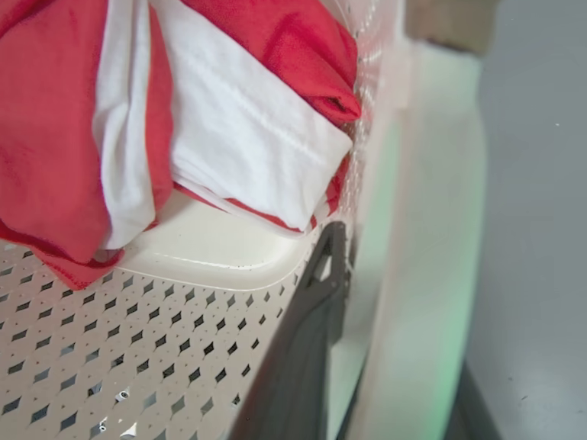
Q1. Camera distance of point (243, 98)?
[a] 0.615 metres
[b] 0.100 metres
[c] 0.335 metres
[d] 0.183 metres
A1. [d] 0.183 metres

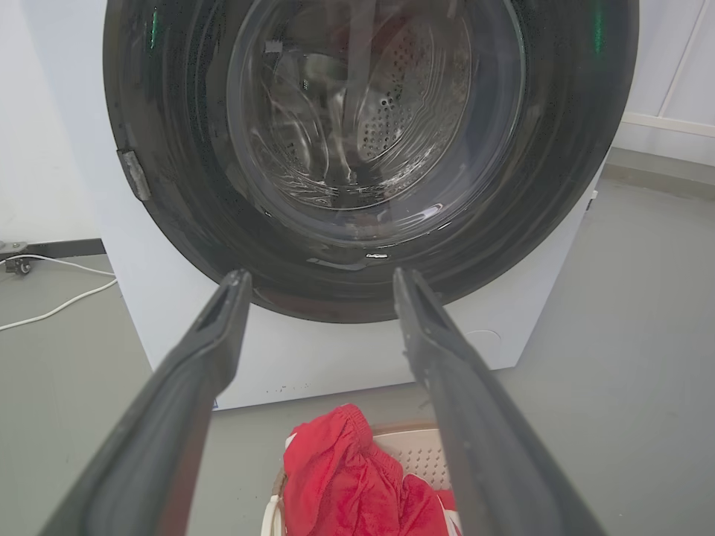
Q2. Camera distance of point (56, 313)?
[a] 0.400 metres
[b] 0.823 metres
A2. [b] 0.823 metres

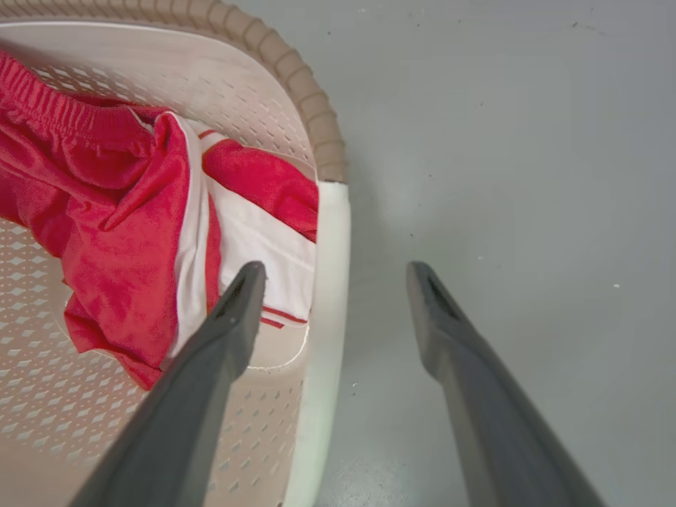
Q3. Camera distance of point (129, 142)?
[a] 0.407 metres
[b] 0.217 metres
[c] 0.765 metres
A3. [b] 0.217 metres

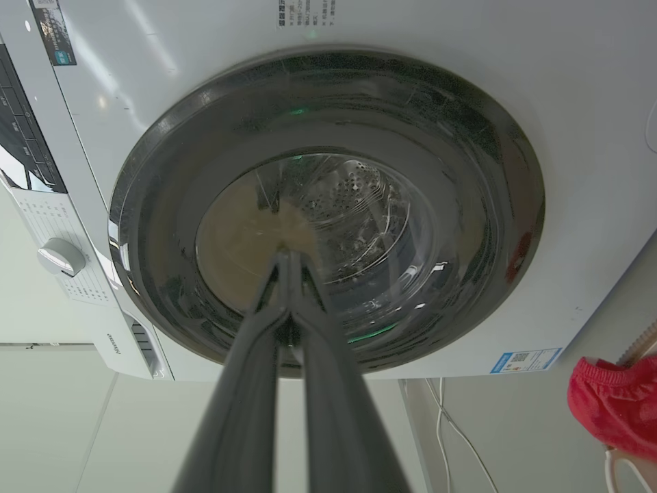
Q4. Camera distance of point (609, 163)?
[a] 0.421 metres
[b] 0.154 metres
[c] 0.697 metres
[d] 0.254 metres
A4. [a] 0.421 metres

